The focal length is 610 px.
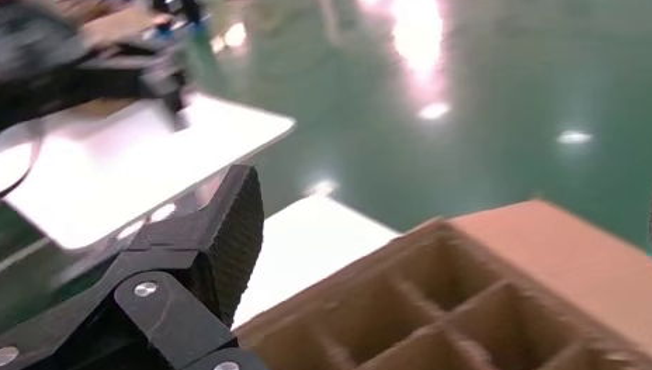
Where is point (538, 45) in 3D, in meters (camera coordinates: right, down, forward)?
(1.199, -0.785, 3.290)

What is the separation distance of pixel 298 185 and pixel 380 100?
2.558 ft

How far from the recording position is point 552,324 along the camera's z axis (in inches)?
19.65

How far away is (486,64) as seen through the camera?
10.610ft

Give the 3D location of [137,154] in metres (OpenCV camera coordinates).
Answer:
(-0.471, -0.082, 1.636)

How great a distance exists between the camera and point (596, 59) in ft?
9.698

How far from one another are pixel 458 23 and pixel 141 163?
2825 mm

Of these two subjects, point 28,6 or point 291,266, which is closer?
point 28,6

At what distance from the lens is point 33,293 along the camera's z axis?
2.396 meters

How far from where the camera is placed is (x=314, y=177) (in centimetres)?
266.4

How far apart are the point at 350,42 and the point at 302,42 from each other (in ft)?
1.253

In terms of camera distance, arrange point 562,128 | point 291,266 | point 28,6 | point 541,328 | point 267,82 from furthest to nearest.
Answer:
point 267,82
point 562,128
point 291,266
point 541,328
point 28,6

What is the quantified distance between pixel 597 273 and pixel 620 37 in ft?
10.103

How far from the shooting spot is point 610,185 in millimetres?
2085

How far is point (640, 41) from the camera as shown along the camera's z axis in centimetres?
302.3

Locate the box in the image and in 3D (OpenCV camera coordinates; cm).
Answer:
(448, 327), at (10.3, 11.8, 50.9)

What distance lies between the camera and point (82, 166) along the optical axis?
1.648m

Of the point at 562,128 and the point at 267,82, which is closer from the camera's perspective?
the point at 562,128
